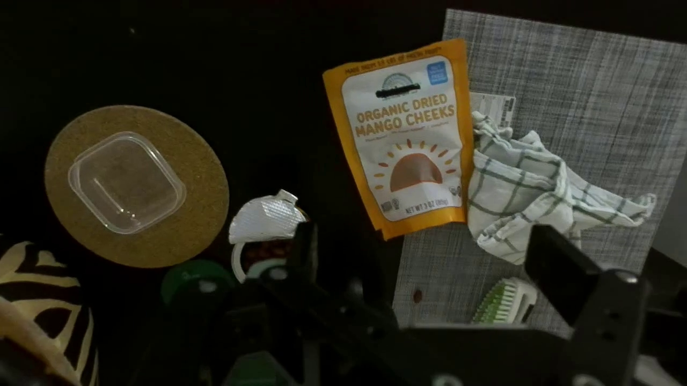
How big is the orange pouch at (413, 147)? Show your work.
Real size ~ 17.7 cm
Edge pixels: (392, 55), (432, 226)
Size in the image = sqrt((432 - 392)**2 + (226 - 55)**2) = 176 px
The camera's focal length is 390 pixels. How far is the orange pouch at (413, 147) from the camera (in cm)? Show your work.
Depth = focal length * real size / size in the image = 390 * 17.7 / 176 = 39.2 cm
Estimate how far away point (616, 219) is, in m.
0.385
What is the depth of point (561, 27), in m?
0.402
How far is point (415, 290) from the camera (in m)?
0.502
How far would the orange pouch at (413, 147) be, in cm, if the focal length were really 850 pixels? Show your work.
Depth = focal length * real size / size in the image = 850 * 17.7 / 176 = 85.5 cm
